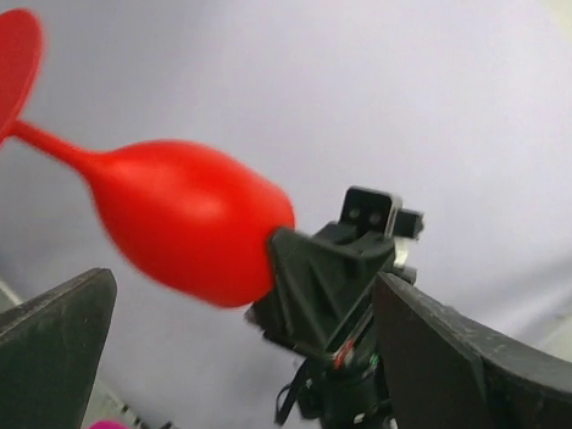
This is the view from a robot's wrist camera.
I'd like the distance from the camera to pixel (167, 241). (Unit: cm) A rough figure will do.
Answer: Pixel (167, 241) sits about 23 cm away.
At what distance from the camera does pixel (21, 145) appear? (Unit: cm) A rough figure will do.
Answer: Looks like 73 cm.
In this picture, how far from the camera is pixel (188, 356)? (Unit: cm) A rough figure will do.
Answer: Roughly 78 cm.
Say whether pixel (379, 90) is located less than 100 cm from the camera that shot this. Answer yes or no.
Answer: yes
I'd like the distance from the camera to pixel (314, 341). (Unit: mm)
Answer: 281 mm from the camera.
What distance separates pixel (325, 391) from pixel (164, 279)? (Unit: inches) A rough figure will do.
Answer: Looks like 7 in.
